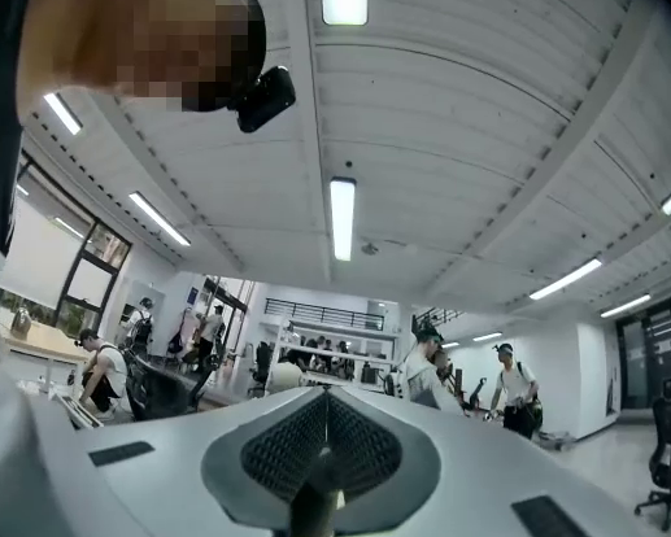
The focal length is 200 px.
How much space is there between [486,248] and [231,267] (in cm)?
445.0

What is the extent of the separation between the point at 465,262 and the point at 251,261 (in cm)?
376.4

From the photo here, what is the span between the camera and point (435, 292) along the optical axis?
328.0 cm

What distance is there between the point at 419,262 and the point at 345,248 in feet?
4.52

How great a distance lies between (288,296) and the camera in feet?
18.37

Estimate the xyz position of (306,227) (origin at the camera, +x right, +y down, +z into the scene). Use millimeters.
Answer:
(-384, -557, 2634)

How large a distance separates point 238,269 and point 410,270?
3.39 metres

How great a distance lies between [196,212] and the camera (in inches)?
100.03

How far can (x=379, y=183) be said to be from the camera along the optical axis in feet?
6.07

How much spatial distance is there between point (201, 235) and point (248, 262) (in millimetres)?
1220

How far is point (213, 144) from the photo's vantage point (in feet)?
5.21

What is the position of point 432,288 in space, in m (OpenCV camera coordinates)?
(1.746, 0.337, 3.318)

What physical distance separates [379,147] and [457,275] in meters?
2.13

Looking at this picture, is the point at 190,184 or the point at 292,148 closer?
the point at 292,148

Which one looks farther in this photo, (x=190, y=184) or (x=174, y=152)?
(x=190, y=184)

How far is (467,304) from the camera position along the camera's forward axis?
3.60m

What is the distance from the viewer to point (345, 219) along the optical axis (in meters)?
1.84

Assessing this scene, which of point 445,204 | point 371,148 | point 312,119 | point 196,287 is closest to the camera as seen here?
point 312,119

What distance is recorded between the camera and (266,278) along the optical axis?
13.092 feet

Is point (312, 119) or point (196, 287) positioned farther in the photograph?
point (196, 287)

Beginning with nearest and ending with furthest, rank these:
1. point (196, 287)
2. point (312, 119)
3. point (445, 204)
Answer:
point (312, 119), point (445, 204), point (196, 287)

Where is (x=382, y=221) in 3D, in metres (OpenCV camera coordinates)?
(0.557, -0.570, 2.313)

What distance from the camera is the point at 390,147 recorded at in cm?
149.8
